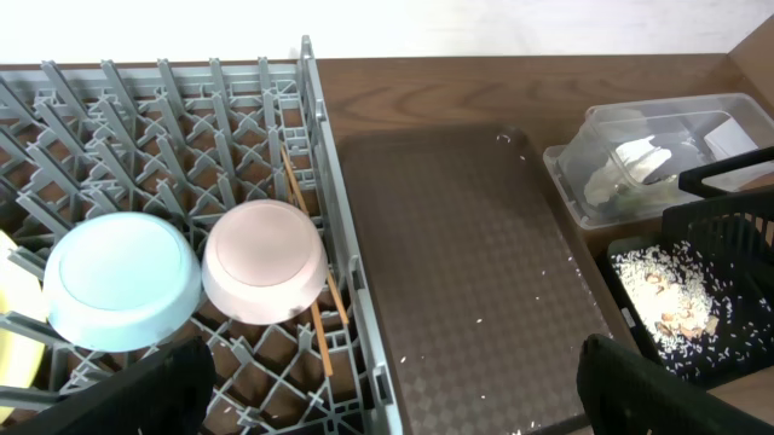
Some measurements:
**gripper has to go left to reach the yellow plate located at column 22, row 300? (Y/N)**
Y.

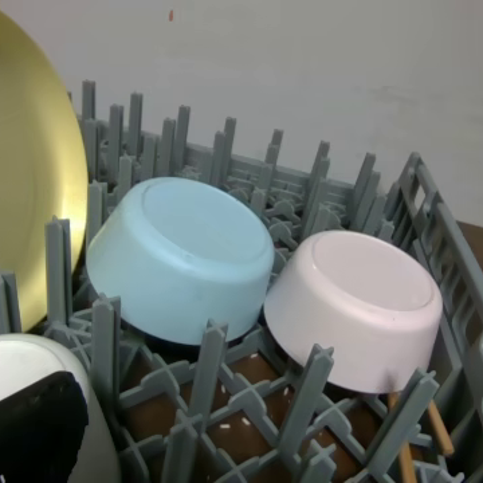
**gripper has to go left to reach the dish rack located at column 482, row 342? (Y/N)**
N.

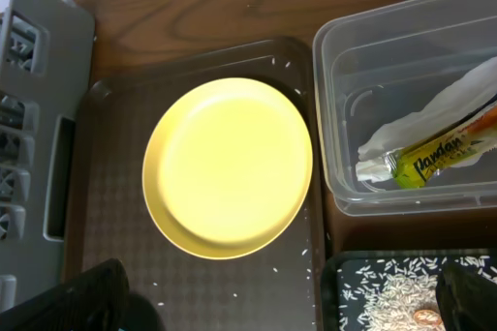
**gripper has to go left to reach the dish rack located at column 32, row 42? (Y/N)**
Y.

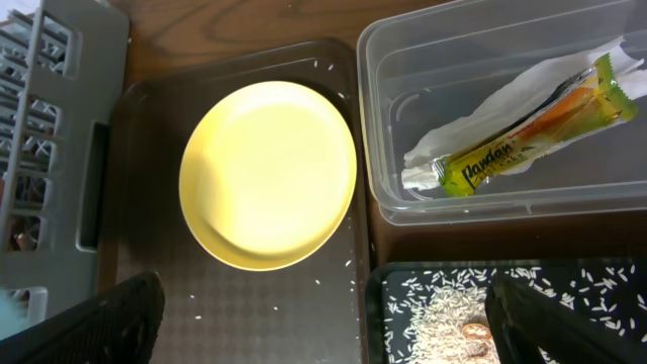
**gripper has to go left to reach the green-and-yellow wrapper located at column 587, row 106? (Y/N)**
N.

